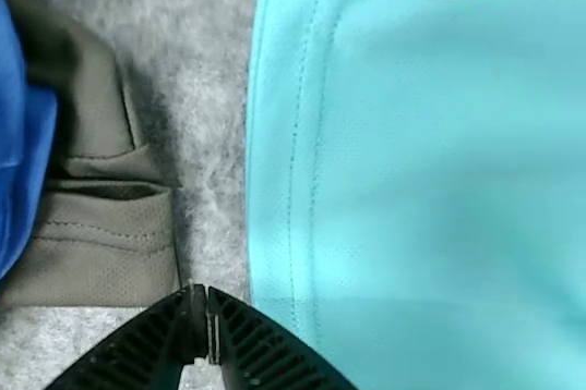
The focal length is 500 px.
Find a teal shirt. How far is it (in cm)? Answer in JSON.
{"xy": [418, 116], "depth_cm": 13.9}
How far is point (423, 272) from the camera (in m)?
0.155
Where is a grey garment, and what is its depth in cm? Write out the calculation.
Pixel: (100, 248)
Endpoints: (71, 20), (88, 306)
Size in pixels = sqrt((88 - 71)**2 + (306 - 20)**2) = 287 px
Actual size ~ 8.4 cm
Distance = focal length * actual size / size in pixels = 500 * 8.4 / 287 = 14.6 cm
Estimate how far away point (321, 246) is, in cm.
15.3
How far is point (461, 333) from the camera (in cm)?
16.2
